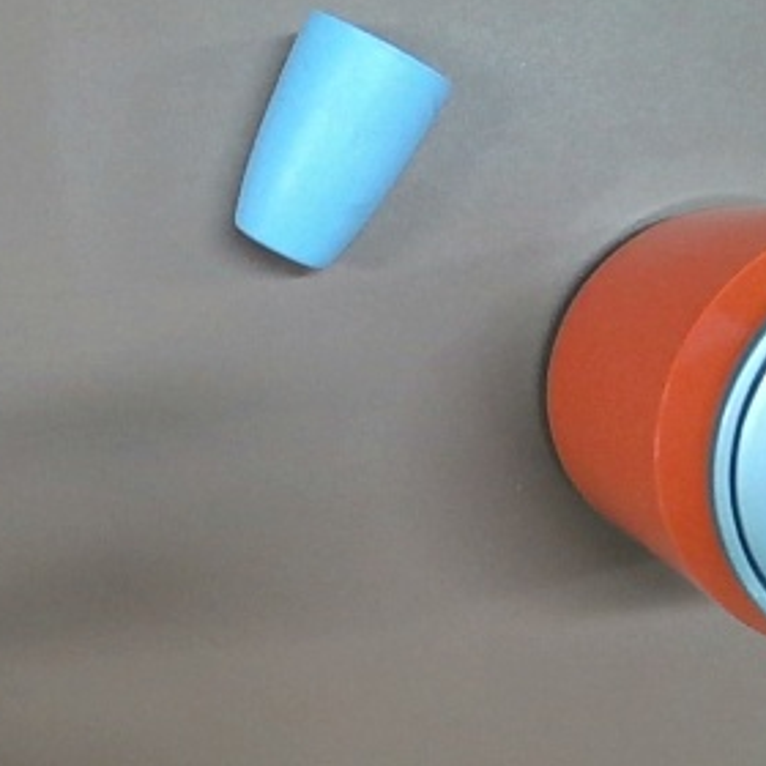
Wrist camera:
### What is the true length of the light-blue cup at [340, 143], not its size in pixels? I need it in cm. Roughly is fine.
11 cm

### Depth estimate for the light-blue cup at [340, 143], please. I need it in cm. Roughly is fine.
49 cm

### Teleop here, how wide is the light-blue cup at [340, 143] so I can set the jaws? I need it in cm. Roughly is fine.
7 cm

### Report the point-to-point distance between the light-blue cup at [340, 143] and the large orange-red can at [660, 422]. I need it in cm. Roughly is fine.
19 cm

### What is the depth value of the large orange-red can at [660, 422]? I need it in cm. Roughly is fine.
41 cm

